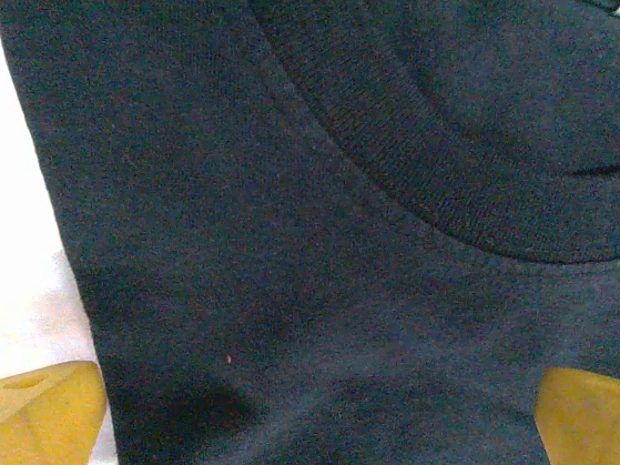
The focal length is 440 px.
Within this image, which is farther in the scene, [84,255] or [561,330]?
[561,330]

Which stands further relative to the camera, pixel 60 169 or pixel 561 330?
pixel 561 330

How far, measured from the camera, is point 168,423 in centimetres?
11.3

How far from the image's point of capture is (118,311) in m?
0.104

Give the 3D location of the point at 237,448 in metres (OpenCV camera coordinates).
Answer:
(-0.019, 0.058, 0.117)

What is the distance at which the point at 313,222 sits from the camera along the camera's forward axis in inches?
4.09

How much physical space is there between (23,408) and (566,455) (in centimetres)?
9.8

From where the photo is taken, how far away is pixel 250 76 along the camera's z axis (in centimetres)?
9.4

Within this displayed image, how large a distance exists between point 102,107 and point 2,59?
0.070 ft

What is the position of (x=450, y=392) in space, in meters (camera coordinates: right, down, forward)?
(0.041, 0.046, 0.126)

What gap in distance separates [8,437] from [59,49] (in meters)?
0.072

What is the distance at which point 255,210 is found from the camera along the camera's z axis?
10.1 centimetres

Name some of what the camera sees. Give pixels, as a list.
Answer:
- ribbed collar (413, 168)

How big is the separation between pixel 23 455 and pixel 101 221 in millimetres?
47

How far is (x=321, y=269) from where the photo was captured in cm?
10.7

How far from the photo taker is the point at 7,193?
96 millimetres

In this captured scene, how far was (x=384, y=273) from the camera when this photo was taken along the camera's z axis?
10.9 cm

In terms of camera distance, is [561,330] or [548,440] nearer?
[548,440]
